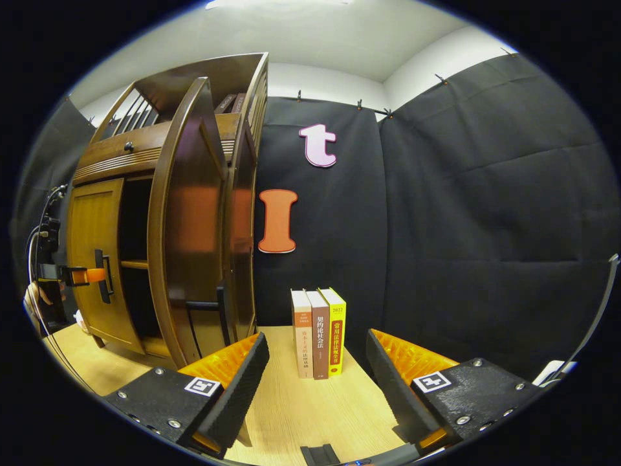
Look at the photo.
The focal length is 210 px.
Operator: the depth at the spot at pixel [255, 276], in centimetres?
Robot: 74.4 centimetres.
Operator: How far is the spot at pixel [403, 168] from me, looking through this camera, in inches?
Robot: 35.8 inches.
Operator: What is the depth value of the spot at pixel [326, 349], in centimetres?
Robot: 33.4 centimetres.
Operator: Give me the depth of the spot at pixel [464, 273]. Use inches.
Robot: 21.2 inches.
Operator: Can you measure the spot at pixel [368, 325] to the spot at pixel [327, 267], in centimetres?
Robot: 36.7 centimetres.
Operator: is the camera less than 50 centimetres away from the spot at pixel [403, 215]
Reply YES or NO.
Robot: NO.
